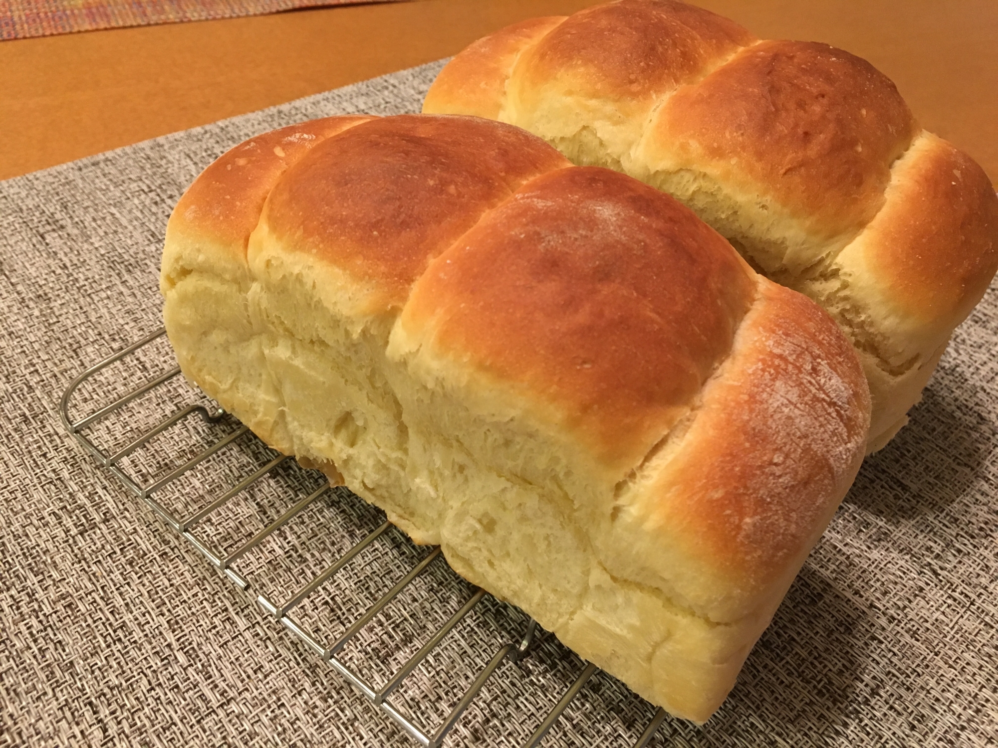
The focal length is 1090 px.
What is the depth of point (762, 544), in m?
0.258
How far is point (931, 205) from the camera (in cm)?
33.6
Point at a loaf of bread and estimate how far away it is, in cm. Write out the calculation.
Location: (525, 375)
Opposite edges: (200, 180), (809, 544)
Size in the image = √((809 - 200)² + (544 - 180)²) = 709 px
Actual size ≈ 18.5 cm
Depth = focal length × actual size / size in the image = 1090 × 18.5 / 709 = 28.4 cm
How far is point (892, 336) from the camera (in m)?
0.326
